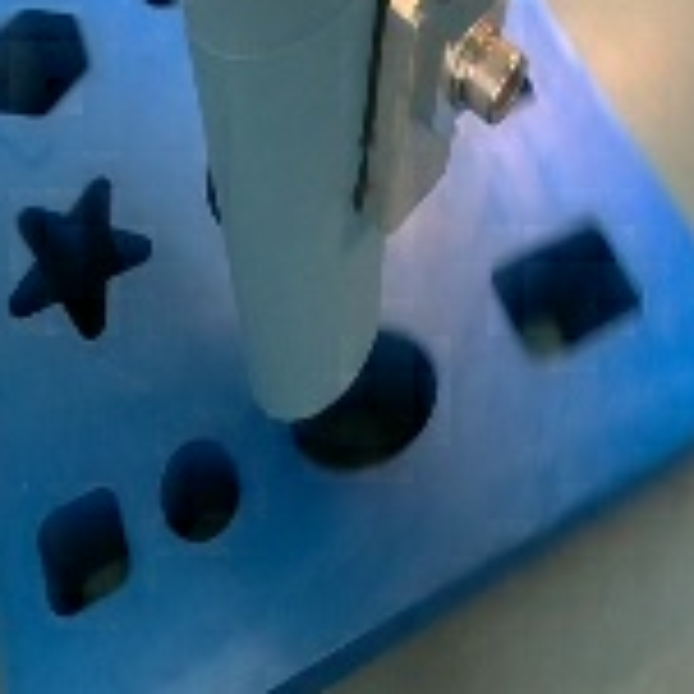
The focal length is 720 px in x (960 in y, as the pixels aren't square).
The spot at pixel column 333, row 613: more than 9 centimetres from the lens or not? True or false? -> True
